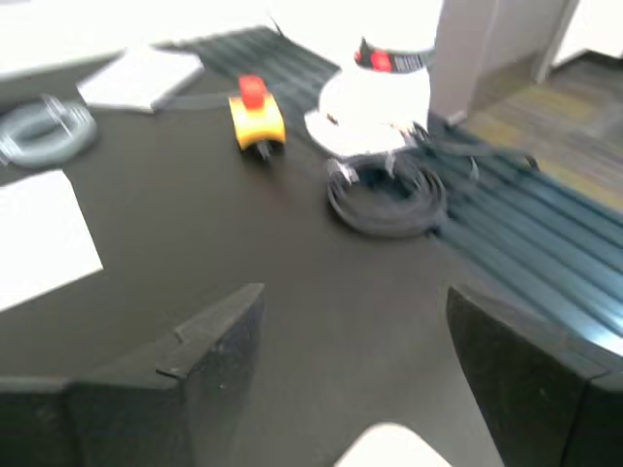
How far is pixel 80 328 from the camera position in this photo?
0.38m

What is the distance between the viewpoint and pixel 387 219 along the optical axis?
46.7 centimetres

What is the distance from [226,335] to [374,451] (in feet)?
0.91

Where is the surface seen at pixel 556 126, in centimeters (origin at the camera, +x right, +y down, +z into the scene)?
(131.9, -60.3, 211.0)

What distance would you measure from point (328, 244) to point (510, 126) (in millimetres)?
2055

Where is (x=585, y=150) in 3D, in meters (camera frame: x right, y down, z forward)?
(1.365, -0.435, 1.941)

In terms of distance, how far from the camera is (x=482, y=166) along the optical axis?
1.902ft

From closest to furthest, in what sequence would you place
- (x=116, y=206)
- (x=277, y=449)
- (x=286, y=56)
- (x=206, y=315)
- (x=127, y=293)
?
(x=206, y=315)
(x=277, y=449)
(x=127, y=293)
(x=116, y=206)
(x=286, y=56)

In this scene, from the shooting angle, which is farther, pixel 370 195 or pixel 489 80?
pixel 489 80

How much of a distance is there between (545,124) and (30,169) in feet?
7.82

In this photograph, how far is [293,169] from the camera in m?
0.57

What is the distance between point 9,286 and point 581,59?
3.51m

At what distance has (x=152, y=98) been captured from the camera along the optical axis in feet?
2.35

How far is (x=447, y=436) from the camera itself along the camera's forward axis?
31.0 cm

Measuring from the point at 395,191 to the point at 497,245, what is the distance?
0.15m

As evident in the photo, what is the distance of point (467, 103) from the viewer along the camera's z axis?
2.12 m

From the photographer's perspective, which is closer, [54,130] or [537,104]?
[54,130]

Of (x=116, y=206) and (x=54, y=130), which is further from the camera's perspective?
(x=54, y=130)

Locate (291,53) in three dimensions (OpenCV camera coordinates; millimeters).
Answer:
(-70, -430, 900)

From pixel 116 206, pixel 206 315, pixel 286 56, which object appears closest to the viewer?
pixel 206 315

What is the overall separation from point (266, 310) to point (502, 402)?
1.087 ft

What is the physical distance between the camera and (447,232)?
48.1cm

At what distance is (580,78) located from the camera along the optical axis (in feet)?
8.42
